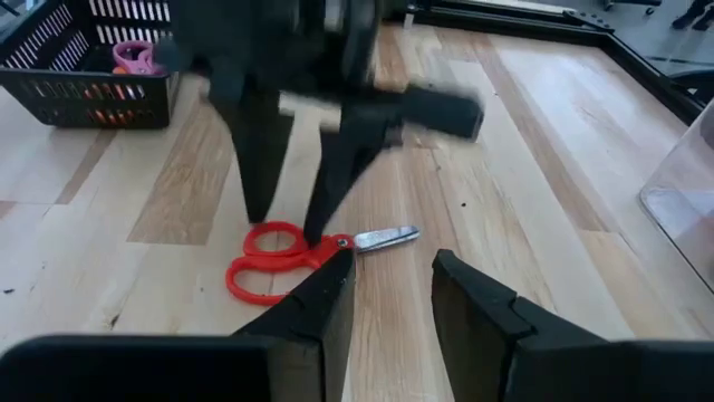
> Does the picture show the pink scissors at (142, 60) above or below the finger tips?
Above.
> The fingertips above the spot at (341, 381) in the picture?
Yes.
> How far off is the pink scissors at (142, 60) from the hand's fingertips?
13.0 in.
